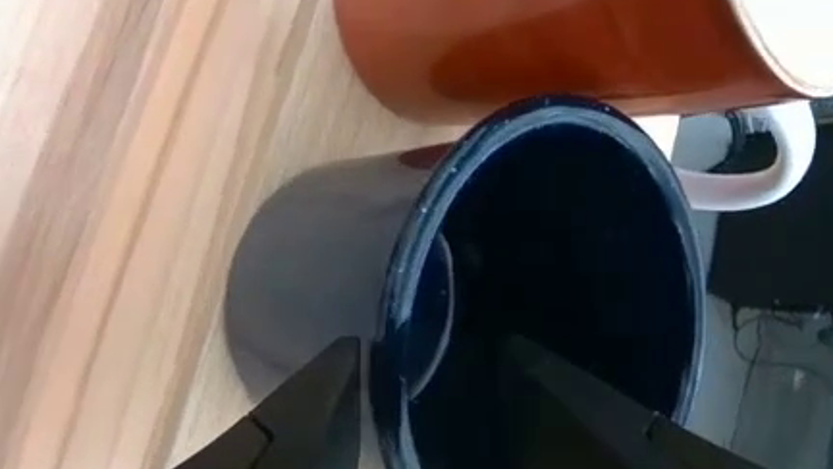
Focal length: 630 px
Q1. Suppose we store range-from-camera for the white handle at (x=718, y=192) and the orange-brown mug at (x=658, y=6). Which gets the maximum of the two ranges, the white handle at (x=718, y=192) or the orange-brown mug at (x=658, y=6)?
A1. The white handle

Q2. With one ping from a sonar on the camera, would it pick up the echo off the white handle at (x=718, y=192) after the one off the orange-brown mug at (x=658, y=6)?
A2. Yes

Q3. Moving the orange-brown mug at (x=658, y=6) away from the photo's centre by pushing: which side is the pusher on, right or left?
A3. Left

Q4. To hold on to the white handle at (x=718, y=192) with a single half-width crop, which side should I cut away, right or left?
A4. Left

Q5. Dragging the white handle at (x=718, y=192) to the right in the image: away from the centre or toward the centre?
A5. Away from the centre

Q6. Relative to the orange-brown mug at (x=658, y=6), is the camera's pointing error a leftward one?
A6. Yes

